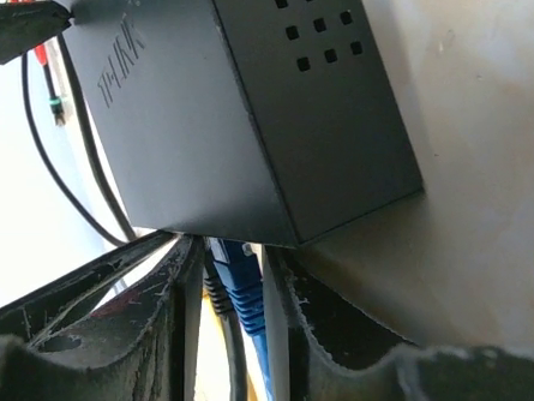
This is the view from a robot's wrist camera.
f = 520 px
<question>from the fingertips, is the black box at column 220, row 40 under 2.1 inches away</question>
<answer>no</answer>
